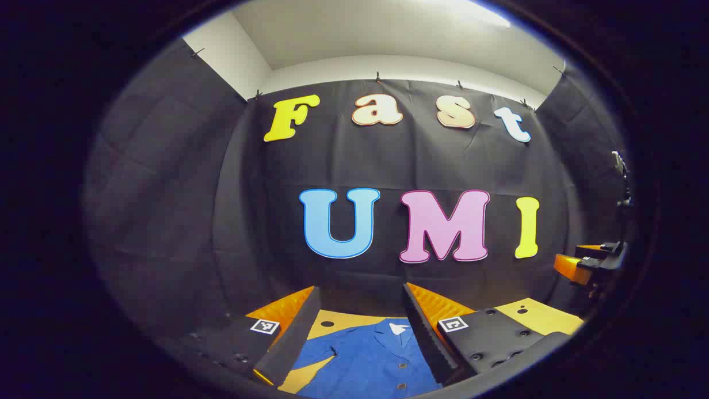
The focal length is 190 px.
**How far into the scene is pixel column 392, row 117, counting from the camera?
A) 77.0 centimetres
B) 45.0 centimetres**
A

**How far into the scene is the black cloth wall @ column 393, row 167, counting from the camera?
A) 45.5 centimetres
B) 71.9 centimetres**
B

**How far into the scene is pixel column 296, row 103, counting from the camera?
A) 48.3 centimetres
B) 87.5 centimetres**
B

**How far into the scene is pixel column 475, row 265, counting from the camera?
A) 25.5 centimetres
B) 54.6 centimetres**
B

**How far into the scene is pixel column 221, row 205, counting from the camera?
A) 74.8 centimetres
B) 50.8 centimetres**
A

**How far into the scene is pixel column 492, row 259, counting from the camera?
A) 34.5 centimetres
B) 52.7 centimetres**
B

